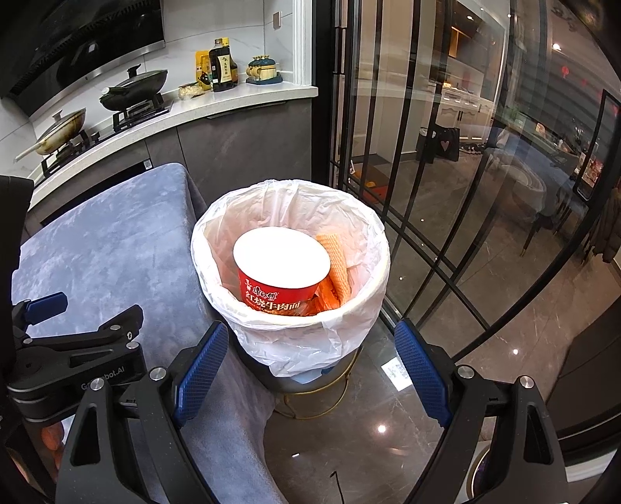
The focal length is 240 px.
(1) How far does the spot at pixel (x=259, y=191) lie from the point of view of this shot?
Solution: Roughly 37.1cm.
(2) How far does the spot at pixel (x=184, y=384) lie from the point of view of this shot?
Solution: Roughly 6.4cm.
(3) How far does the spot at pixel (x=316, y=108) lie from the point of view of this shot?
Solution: Roughly 81.7cm.
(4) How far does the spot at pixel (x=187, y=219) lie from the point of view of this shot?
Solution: Roughly 33.6cm.
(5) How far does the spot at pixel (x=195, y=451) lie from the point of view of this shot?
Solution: Roughly 13.7cm.
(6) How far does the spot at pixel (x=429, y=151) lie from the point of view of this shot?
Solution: Roughly 51.2cm.
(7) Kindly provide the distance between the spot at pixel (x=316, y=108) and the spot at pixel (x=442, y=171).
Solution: roughly 58.1cm
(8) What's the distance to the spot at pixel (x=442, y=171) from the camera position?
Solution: Somewhere near 50.3cm.
